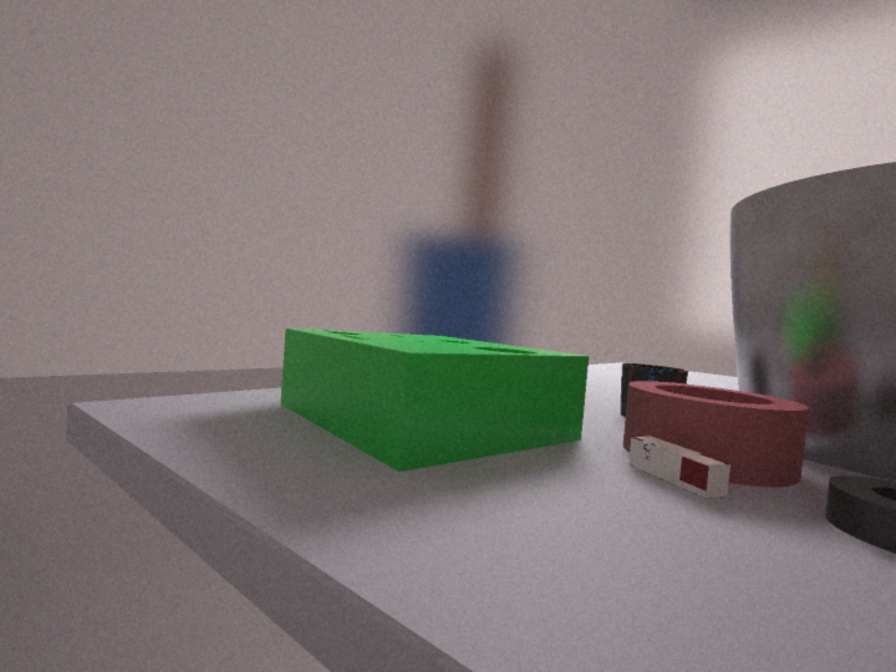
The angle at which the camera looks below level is 2°.
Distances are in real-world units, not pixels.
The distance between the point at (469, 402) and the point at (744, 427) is 6.7 in.
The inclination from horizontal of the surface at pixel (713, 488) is 90°.
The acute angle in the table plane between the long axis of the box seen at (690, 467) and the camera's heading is 22°.
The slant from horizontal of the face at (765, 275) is 82°.
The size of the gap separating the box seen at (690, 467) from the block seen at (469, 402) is 2.1 in.
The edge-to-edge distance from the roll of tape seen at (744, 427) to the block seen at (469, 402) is 1.2 in.
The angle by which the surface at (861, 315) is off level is 82°.
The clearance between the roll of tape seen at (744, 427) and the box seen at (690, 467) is 0.2 in.
